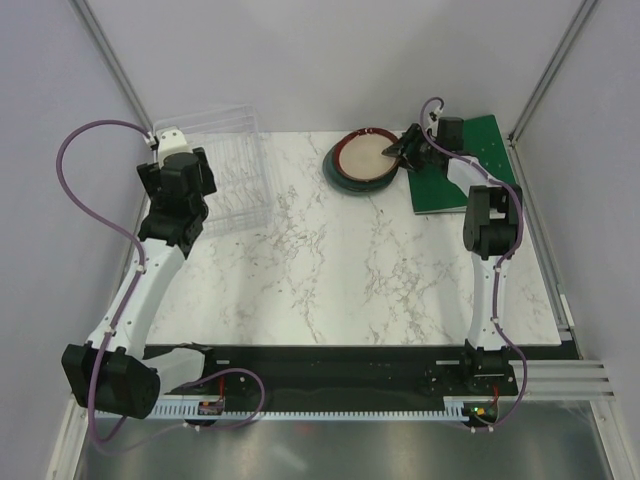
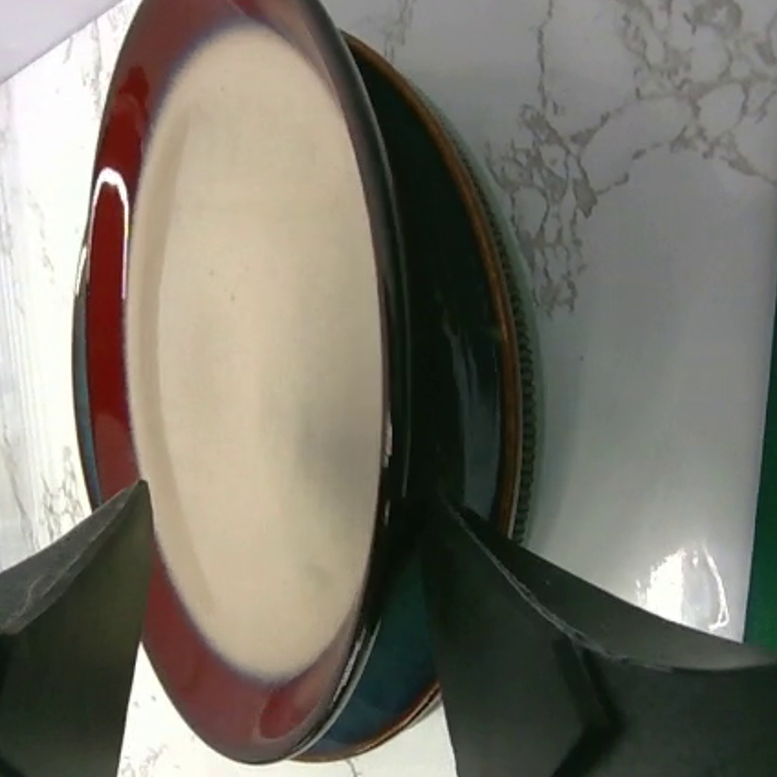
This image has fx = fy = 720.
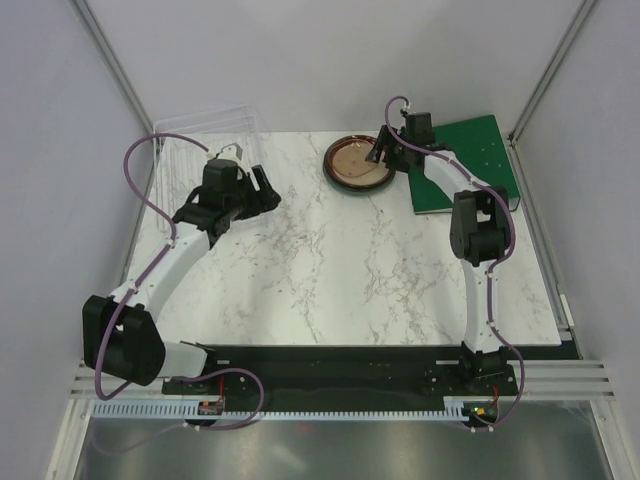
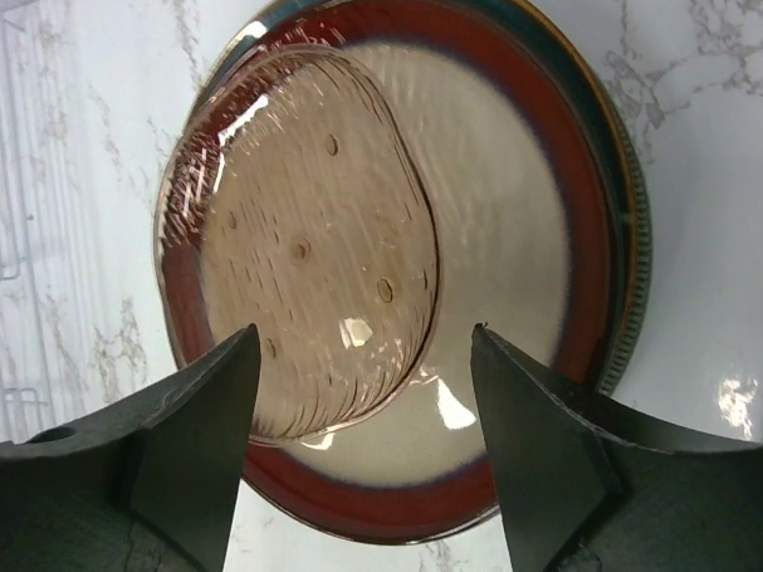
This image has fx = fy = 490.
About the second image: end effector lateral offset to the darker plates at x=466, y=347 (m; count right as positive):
0.036
